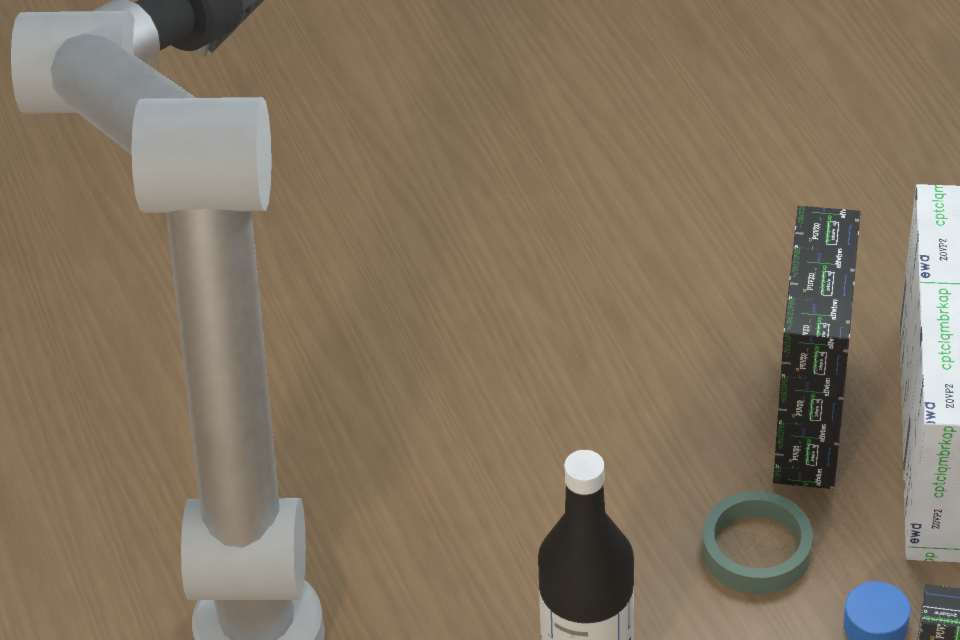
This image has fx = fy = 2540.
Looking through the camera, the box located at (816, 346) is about 2.14m away.
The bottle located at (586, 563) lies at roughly 1.97m from the camera.
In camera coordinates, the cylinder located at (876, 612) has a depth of 2.15m.
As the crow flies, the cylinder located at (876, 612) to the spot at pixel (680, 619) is 0.17m.
